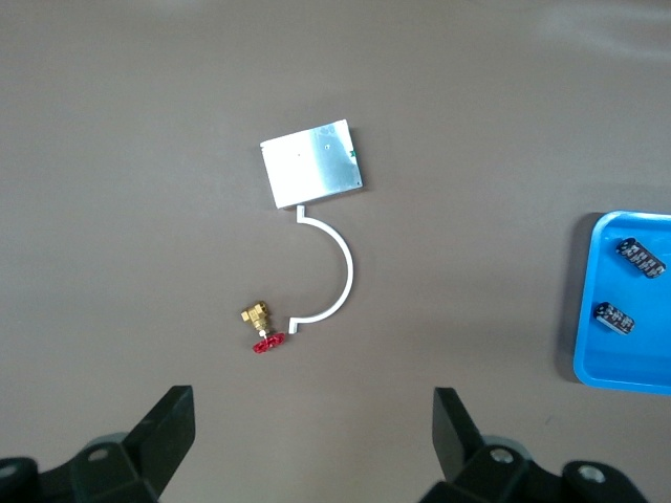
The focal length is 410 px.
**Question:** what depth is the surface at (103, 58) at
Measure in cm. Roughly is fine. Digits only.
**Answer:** 63

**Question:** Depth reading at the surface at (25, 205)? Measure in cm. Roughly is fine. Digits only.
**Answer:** 66

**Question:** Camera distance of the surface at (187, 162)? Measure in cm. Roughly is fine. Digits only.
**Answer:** 64

